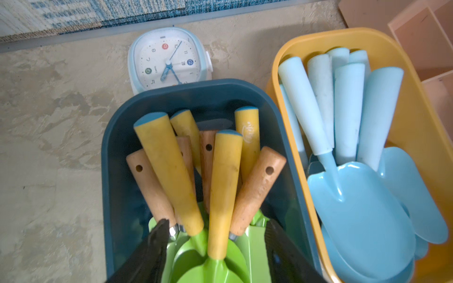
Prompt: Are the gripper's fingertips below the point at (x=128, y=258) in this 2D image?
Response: No

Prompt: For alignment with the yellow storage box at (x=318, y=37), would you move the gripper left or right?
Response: Right

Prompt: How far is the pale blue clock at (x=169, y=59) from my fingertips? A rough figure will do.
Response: 18 cm

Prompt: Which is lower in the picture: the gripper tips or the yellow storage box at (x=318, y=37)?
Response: The gripper tips

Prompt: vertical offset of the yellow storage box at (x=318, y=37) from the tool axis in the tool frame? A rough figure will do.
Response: Up 10 cm

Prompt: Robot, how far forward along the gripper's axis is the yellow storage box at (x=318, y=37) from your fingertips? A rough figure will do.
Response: 14 cm

